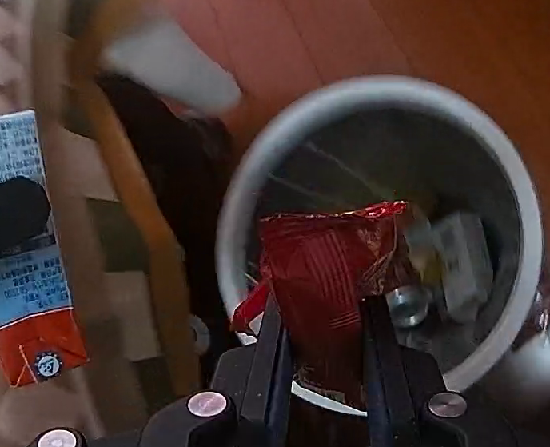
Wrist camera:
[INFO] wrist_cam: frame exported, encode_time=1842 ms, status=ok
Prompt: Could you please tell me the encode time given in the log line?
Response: The encode time in the log line is 1842 ms.

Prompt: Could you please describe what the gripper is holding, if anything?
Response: The gripper is holding a crinkled, shiny red wrapper.

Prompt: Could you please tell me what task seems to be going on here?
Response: It looks like a piece of rubbish is being dropped into a bin.

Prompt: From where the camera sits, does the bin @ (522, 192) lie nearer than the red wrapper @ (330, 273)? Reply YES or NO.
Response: NO

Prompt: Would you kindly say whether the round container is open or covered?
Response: The round container is open at the top.

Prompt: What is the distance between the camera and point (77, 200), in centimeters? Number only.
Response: 38.7

